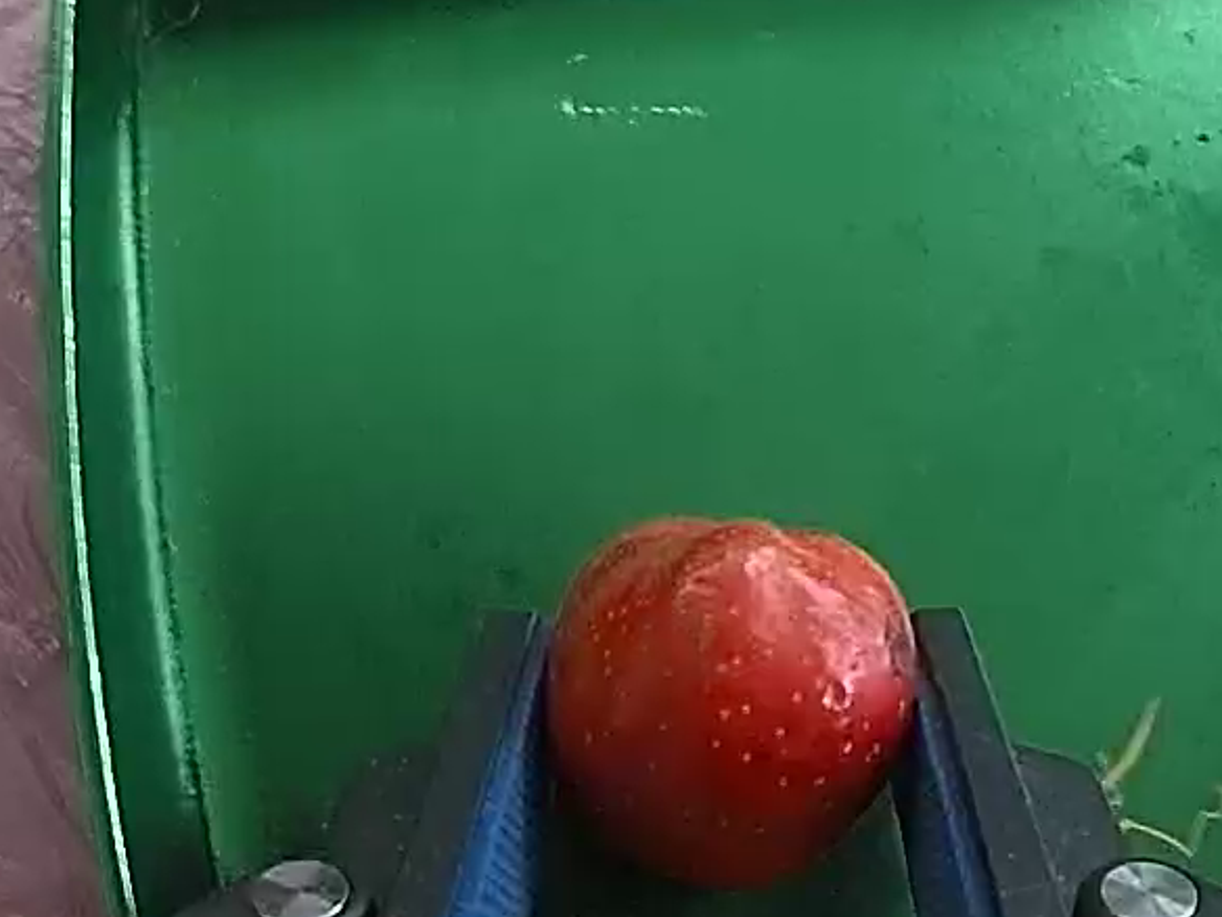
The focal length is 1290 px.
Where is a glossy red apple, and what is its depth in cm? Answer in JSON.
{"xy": [733, 702], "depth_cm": 9.9}
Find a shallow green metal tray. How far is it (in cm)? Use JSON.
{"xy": [917, 206], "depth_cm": 16.3}
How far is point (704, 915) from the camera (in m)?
0.120
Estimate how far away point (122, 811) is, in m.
0.092
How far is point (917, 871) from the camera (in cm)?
10.0
